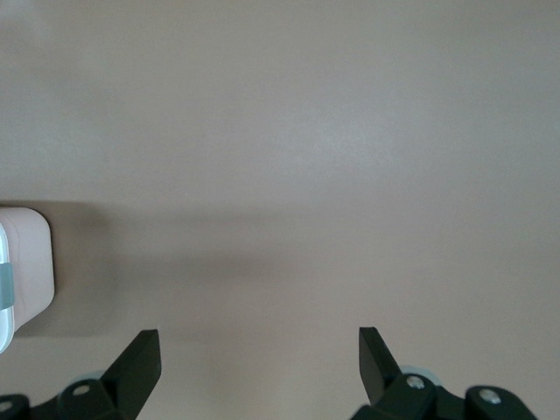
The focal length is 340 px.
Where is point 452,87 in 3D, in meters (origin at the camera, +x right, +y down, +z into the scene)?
(0.294, -0.214, 0.579)

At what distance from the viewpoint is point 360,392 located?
64.8 cm

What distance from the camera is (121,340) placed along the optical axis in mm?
641

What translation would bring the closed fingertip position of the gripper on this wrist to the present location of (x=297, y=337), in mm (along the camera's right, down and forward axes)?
(39, 178, 473)

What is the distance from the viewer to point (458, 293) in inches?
24.50

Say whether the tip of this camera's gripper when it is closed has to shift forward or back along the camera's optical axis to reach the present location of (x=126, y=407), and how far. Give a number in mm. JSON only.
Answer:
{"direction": "back", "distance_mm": 47}

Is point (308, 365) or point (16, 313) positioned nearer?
point (16, 313)

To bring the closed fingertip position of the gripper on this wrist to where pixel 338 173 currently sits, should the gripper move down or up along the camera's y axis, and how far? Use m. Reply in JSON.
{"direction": "up", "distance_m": 0.126}

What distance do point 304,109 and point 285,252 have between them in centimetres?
25.5

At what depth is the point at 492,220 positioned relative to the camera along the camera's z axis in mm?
605

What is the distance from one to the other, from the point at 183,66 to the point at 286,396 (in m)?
0.638

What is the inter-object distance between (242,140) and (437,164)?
1.132 ft

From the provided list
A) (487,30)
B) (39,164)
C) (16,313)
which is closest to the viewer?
(16,313)

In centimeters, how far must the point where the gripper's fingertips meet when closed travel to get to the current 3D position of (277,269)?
46.0

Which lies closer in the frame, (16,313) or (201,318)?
(16,313)

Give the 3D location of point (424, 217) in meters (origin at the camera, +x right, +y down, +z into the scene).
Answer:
(0.256, 0.011, 0.607)

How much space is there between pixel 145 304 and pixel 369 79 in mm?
573

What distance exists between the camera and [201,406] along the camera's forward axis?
65.6cm

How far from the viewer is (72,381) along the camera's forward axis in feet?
2.138

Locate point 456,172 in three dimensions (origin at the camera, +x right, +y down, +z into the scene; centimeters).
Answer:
(30.8, -6.8, 59.6)

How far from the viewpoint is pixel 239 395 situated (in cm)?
65.2

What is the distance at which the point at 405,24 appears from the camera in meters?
0.568

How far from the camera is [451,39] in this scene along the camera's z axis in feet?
1.869

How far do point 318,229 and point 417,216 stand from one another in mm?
179

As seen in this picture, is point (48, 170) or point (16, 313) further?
point (48, 170)

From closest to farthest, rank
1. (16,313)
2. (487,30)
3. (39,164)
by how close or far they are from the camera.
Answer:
(16,313) < (487,30) < (39,164)

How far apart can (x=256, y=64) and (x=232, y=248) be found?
32.7 cm
